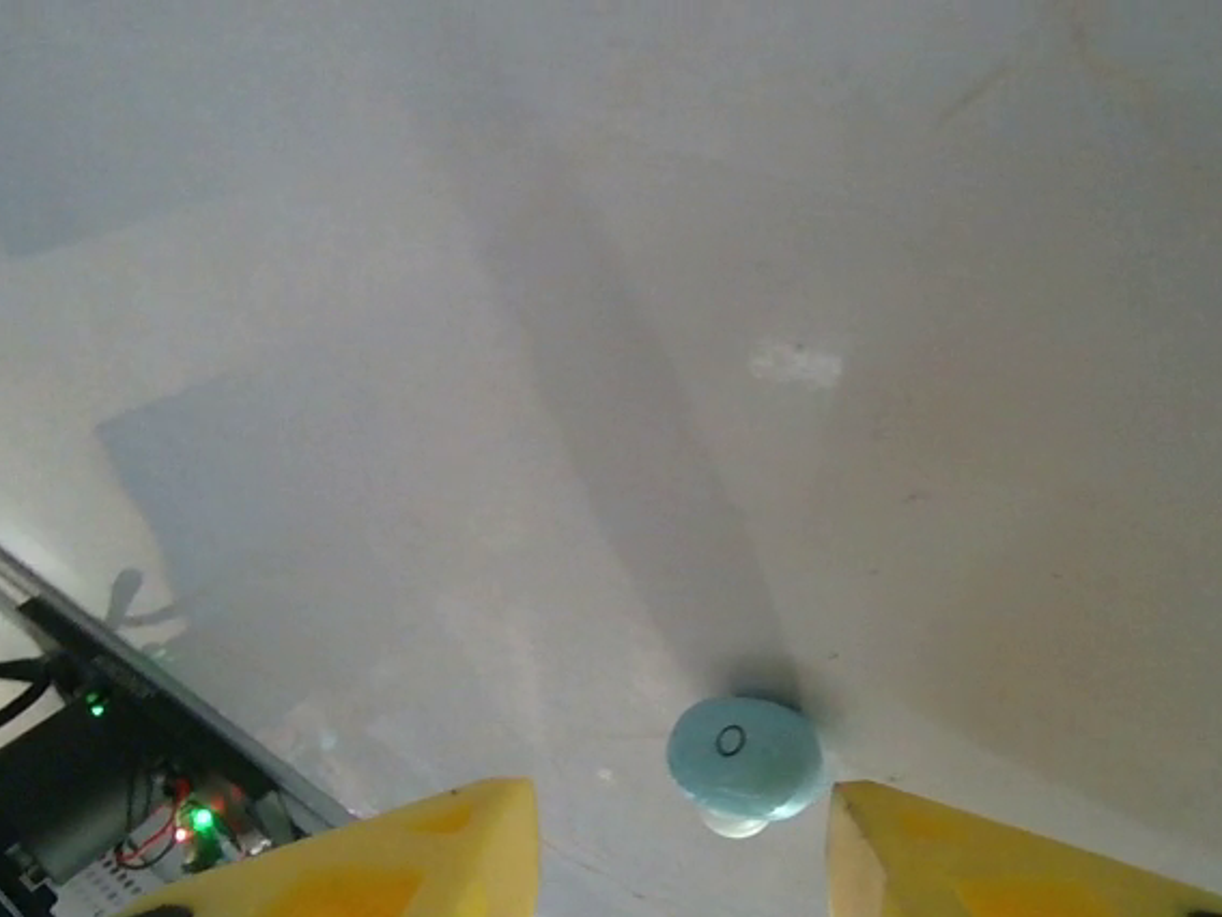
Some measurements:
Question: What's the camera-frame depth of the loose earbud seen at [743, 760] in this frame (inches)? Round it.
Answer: Its depth is about 4in.

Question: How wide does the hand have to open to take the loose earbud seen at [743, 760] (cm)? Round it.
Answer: About 2cm.

